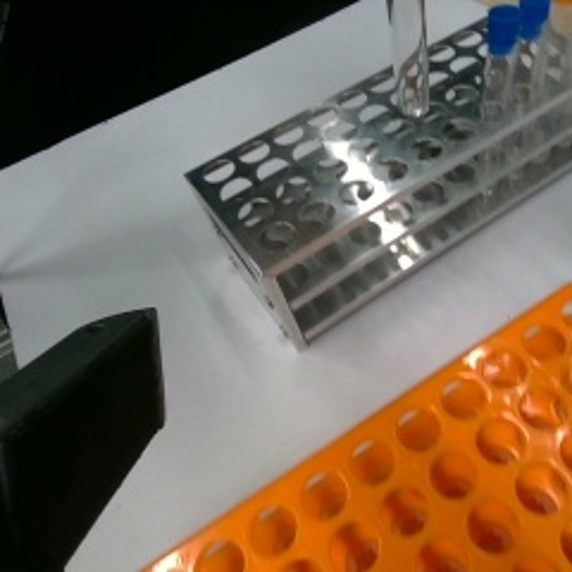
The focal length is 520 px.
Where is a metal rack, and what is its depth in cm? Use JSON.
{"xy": [358, 187], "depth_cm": 27.2}
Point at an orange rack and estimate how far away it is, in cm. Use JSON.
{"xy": [513, 470], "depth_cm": 19.2}
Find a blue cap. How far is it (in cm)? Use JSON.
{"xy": [504, 32], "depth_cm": 25.0}
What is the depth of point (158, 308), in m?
0.34
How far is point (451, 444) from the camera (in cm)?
20.2
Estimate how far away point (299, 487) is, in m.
0.20
